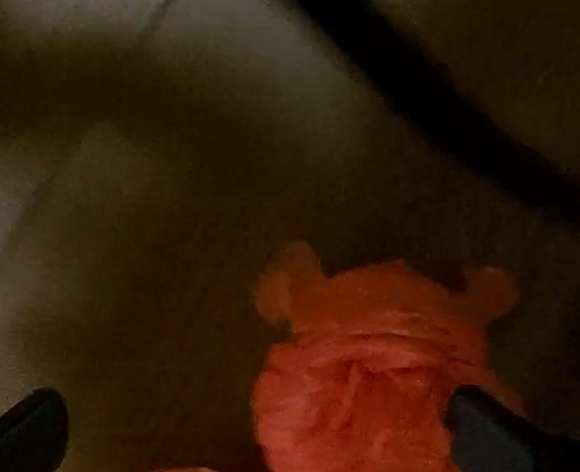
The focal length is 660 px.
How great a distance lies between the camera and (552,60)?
223mm

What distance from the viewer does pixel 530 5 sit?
8.69 inches

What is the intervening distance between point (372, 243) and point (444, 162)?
3.7 cm

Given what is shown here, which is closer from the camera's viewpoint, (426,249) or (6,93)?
(6,93)

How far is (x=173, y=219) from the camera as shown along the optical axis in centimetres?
19.5

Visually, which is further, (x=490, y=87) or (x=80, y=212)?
(x=490, y=87)

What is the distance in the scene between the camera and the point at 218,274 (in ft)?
0.651

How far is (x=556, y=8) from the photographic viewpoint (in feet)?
0.732

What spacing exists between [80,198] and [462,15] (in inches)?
5.54

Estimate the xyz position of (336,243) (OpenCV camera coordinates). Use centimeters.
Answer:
(1.4, 0.2, 20.7)

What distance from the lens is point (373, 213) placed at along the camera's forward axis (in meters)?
0.209

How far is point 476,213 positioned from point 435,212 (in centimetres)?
1.6

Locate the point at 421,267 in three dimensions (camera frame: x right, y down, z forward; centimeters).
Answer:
(4.3, 1.0, 21.3)

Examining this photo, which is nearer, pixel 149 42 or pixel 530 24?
pixel 149 42

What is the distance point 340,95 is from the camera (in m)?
0.206

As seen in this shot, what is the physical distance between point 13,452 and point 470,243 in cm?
16.0

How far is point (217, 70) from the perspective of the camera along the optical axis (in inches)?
7.75
